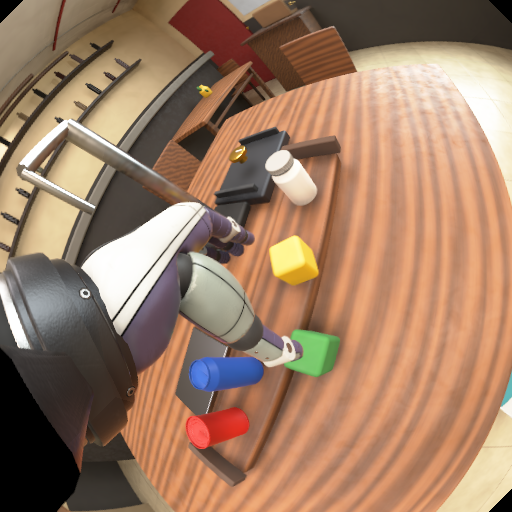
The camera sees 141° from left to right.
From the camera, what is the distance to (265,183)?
0.511 metres

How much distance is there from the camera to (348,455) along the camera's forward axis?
207 millimetres

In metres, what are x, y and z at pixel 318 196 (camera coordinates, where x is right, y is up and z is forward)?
(0.125, 0.119, 0.393)

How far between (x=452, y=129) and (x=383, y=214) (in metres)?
0.315

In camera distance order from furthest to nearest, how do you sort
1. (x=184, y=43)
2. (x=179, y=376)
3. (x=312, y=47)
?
(x=184, y=43) > (x=312, y=47) > (x=179, y=376)

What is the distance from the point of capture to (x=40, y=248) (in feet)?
4.991

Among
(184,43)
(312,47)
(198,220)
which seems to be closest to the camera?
(198,220)

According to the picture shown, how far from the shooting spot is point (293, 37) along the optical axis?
1.456 metres

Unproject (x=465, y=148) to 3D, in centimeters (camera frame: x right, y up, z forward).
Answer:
(44.8, 23.0, 23.8)

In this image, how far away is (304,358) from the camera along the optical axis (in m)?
0.264

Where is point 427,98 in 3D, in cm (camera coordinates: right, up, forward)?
(47.6, 43.7, 31.5)

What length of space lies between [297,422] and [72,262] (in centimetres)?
181.0

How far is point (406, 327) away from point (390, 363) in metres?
0.061

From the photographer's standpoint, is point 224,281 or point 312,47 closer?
point 224,281

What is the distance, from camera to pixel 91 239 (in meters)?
1.375

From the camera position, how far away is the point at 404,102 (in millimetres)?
362

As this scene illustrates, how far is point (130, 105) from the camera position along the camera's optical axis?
2.089 metres

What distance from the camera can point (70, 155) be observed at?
5.408 ft

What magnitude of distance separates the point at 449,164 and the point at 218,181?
724 millimetres

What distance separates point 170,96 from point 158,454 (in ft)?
8.991

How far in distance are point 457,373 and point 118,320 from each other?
38.8cm

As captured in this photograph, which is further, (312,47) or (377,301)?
(312,47)

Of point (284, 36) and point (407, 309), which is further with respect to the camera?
point (284, 36)
